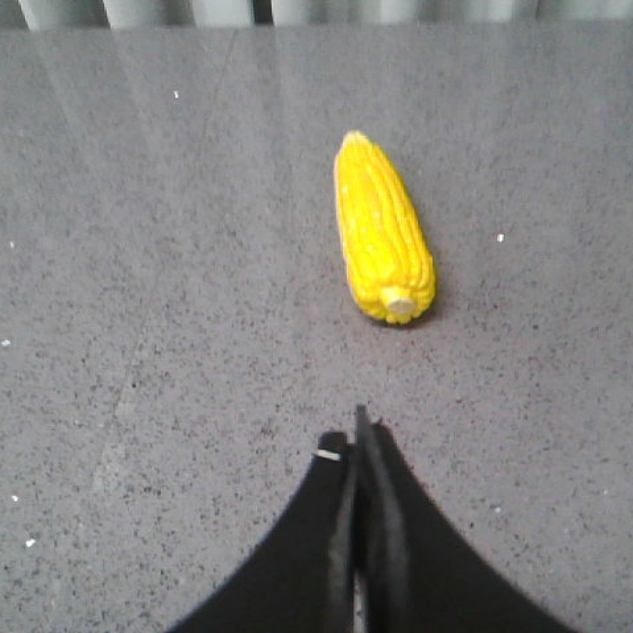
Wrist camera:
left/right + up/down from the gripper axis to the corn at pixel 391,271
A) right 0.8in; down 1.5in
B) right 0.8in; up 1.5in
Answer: A)
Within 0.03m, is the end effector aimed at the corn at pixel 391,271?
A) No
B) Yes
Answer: A)
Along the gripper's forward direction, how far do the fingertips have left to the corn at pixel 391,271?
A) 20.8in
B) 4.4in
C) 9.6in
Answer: C)
